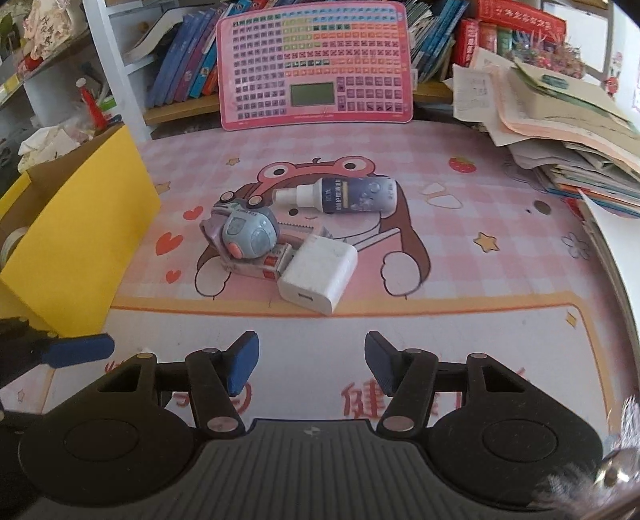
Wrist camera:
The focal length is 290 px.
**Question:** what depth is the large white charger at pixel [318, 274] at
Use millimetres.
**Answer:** 211 mm

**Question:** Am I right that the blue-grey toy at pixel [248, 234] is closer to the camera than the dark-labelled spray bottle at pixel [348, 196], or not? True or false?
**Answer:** true

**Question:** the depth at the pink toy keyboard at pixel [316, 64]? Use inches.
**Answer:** 15.3 in

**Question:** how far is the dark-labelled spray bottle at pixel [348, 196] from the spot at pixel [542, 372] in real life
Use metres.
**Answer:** 0.222 m

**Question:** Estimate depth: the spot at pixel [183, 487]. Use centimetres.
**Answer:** 3.8 cm

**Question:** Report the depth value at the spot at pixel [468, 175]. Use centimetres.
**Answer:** 31.4 cm

